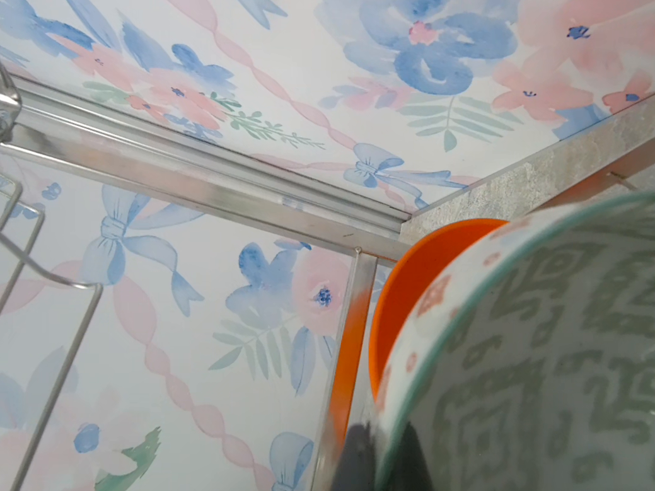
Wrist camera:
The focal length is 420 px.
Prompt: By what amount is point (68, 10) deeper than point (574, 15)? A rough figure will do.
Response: The range offset of point (68, 10) beyond point (574, 15) is 18 centimetres.

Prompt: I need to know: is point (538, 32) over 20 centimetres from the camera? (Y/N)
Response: Y

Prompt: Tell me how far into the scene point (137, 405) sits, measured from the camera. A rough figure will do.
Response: The camera's distance to point (137, 405) comes out to 60 centimetres.

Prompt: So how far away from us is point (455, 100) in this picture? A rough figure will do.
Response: The camera is separated from point (455, 100) by 34 centimetres.

